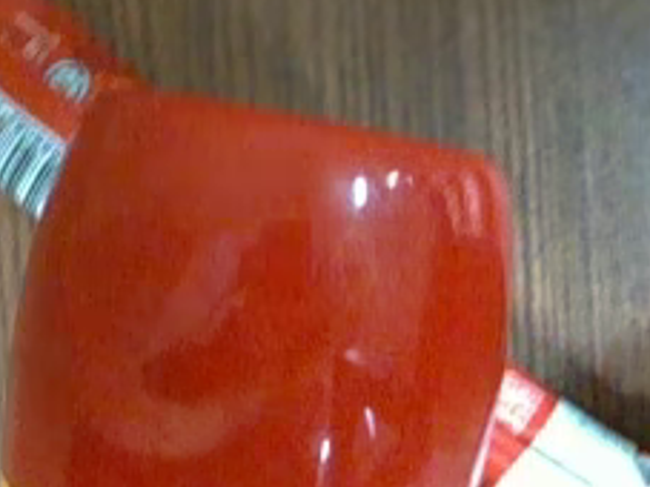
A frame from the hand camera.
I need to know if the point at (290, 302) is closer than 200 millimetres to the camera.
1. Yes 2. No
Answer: 1.
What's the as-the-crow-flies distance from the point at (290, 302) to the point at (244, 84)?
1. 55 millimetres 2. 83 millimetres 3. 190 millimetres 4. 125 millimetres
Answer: 2.
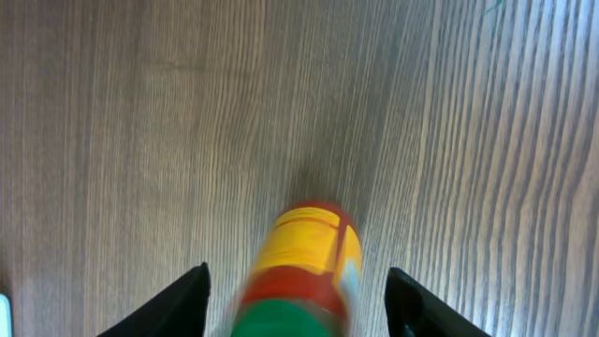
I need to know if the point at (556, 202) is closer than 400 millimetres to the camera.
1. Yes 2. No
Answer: 1.
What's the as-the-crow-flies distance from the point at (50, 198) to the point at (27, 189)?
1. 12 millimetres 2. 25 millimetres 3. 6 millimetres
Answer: 2.
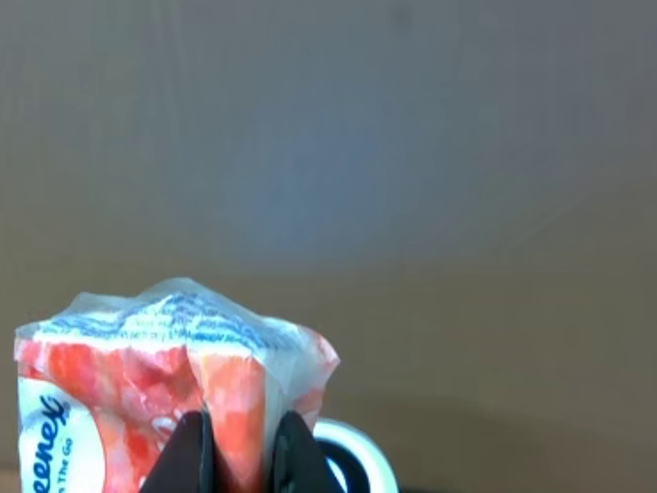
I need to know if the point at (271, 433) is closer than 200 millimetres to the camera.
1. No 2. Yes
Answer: 2.
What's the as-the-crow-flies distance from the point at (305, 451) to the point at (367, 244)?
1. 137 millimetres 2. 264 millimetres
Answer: 1.
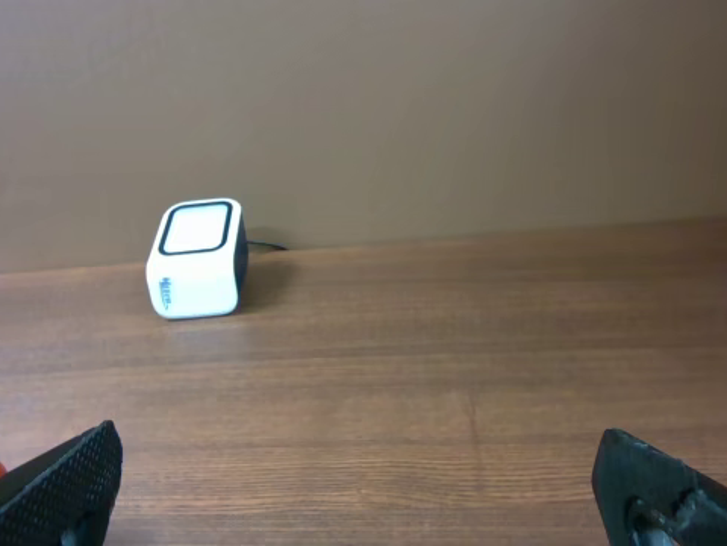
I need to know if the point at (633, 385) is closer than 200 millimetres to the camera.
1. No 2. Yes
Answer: 1.
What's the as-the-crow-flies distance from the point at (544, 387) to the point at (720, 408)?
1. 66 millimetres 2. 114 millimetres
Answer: 2.
